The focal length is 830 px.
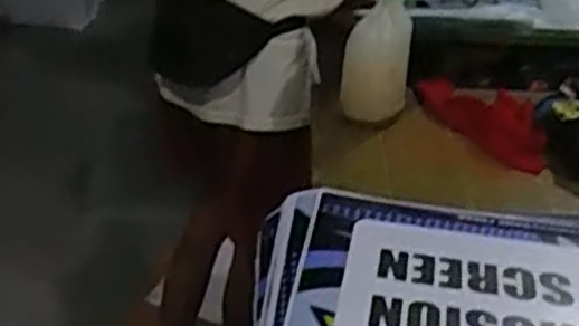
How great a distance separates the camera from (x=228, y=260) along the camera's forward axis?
1.945 meters

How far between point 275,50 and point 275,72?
0.035 m

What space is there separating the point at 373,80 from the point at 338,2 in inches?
8.48

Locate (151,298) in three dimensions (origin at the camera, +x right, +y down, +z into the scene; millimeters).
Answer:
(-360, 354, 2140)

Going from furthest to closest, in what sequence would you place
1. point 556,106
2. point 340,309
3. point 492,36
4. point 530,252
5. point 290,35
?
point 492,36, point 290,35, point 556,106, point 530,252, point 340,309

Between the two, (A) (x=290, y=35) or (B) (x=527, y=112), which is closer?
(B) (x=527, y=112)

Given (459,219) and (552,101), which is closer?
(459,219)

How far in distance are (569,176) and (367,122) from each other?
29.7cm

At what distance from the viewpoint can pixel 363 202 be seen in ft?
3.344

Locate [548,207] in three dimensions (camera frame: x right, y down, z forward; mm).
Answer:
(335, 57, 1095)

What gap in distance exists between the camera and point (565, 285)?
0.884m

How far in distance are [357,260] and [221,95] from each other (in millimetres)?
579

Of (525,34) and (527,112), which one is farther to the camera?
(525,34)

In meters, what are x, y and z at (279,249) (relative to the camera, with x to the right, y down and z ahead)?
(-0.011, 0.101, 0.962)

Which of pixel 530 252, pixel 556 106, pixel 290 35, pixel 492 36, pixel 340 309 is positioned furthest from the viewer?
pixel 492 36

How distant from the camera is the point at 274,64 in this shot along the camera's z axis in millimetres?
1364

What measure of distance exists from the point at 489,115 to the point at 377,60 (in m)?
0.182

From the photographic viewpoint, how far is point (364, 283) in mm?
870

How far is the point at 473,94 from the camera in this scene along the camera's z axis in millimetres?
1294

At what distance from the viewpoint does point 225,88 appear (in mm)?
1393

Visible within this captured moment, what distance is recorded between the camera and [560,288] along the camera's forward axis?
34.65 inches

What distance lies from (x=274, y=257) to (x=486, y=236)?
0.244 m

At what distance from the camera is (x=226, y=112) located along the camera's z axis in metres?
1.373
